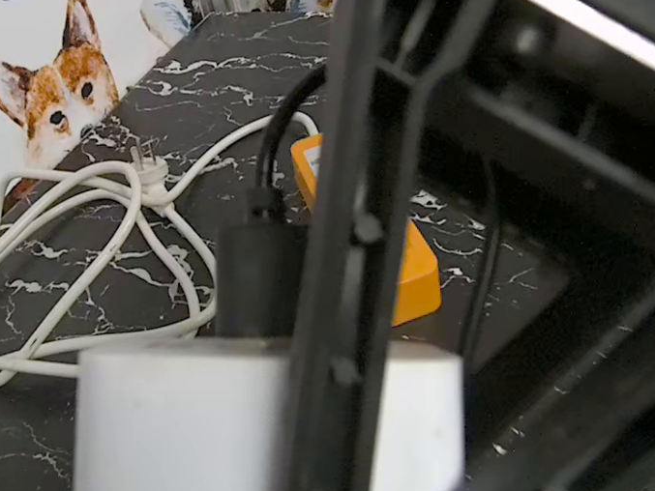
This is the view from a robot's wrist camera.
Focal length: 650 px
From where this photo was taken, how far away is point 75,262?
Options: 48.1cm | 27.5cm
48.1cm
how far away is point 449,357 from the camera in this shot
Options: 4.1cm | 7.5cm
7.5cm
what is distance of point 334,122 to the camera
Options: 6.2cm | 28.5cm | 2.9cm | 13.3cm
6.2cm
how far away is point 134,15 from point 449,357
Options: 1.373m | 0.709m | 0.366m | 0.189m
0.709m
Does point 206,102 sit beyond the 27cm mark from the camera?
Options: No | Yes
Yes
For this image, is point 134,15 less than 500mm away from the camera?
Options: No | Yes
No
